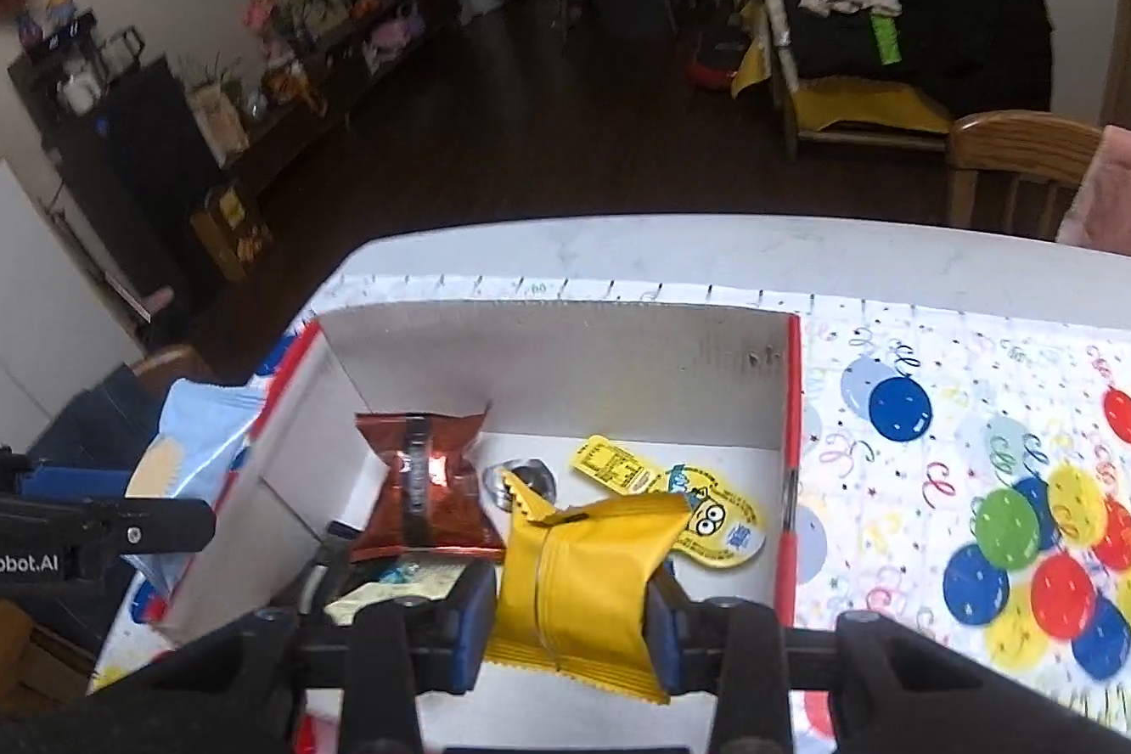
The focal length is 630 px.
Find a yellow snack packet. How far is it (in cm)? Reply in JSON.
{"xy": [583, 579], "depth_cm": 13.7}
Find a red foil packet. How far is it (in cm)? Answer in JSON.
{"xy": [426, 486], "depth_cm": 34.0}
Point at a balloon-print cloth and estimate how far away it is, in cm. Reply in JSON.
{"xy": [1008, 528], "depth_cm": 29.3}
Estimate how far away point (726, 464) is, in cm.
36.2
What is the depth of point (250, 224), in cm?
211.9
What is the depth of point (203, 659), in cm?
7.4
